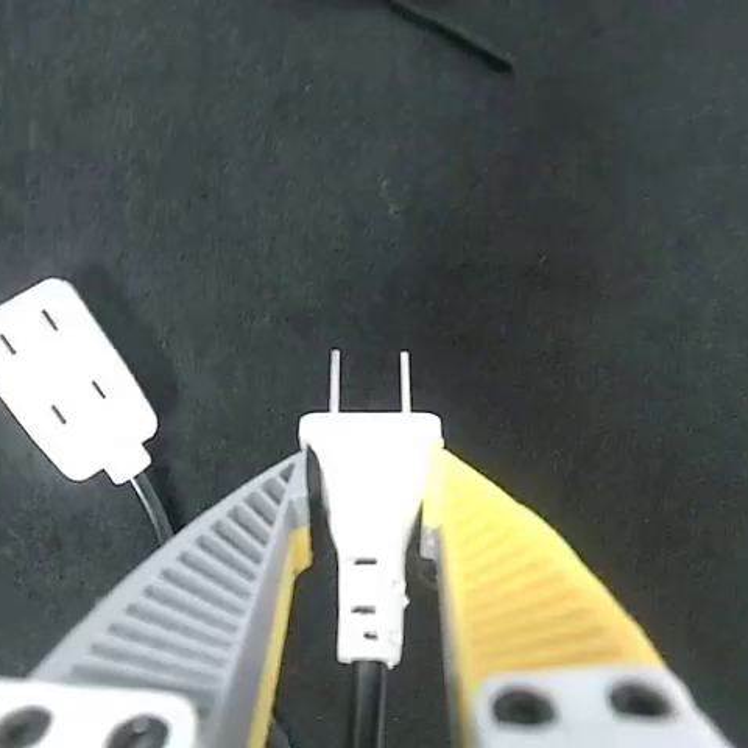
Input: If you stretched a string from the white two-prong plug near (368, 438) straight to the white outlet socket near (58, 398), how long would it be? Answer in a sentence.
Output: The estimated distance from the white outlet socket near (58, 398) to the white two-prong plug near (368, 438) is 105 millimetres.
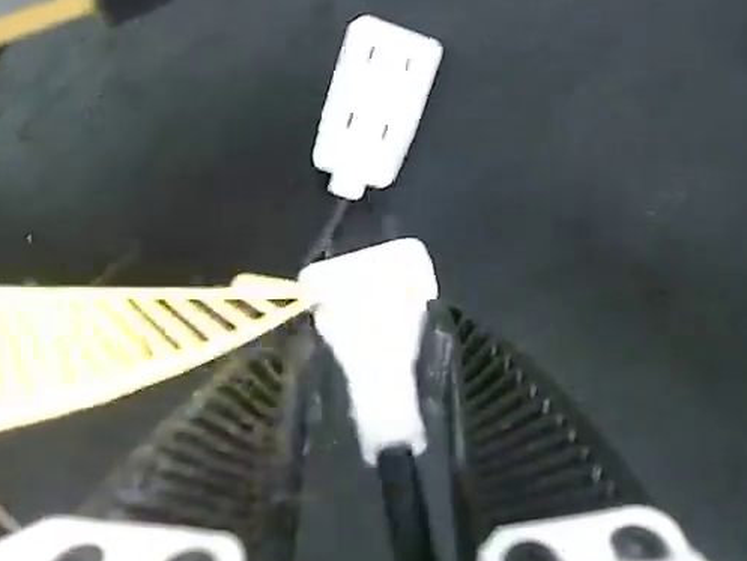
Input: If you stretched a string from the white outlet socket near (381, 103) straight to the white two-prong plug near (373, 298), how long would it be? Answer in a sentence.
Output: The estimated distance from the white two-prong plug near (373, 298) to the white outlet socket near (381, 103) is 116 millimetres.
